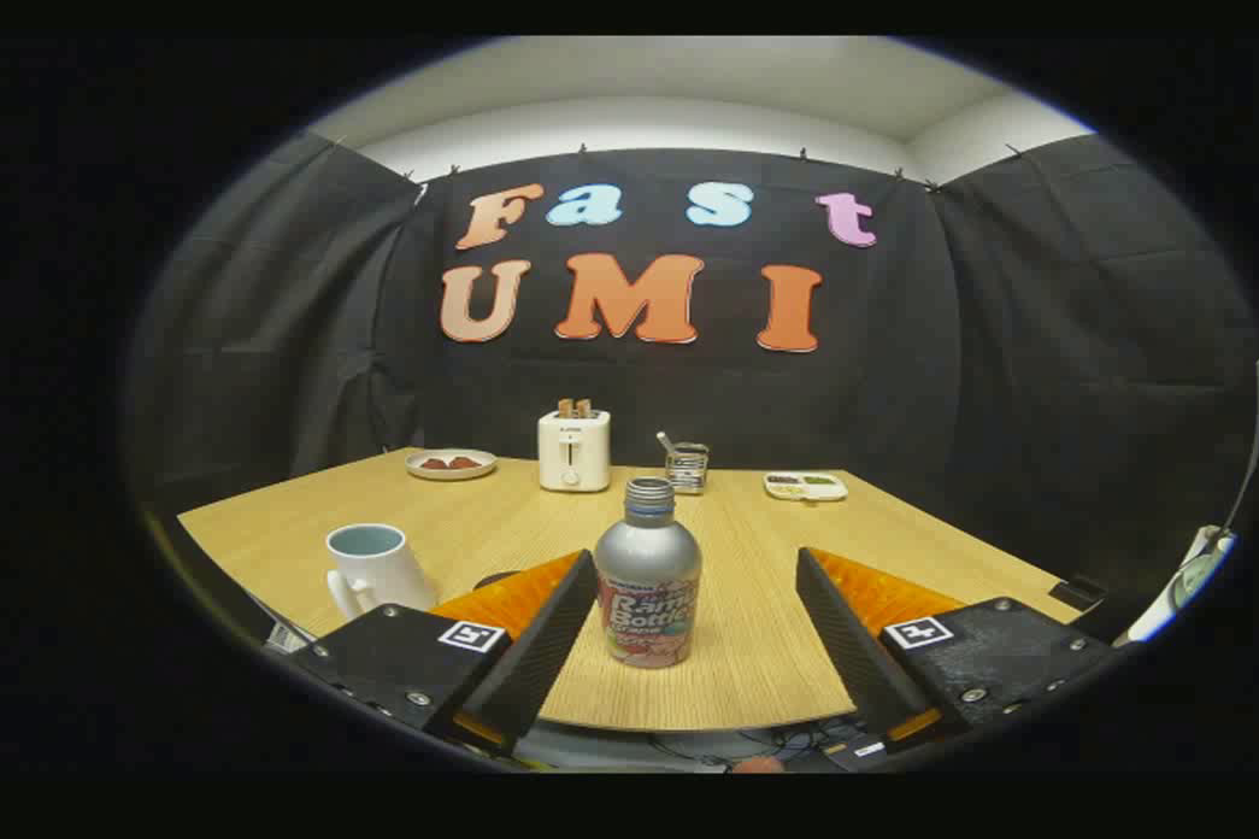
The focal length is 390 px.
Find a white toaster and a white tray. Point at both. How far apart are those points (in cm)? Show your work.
White toaster: pixel (575, 450), depth: about 66.8 cm
White tray: pixel (806, 486), depth: about 69.4 cm
Offset across the image: about 43.1 cm
Depth offset = 69.4 - 66.8 = 2.6 cm
Distance = sqrt(offset across the image^2 + depth offset^2) = sqrt(43.1^2 + 2.6^2) = 43.2 cm
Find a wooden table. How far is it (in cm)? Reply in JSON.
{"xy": [747, 645], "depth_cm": 25.5}
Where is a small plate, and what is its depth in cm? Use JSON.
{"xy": [449, 463], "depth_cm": 73.1}
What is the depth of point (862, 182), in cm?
86.6
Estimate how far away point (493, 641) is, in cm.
6.8
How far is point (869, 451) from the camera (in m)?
0.900
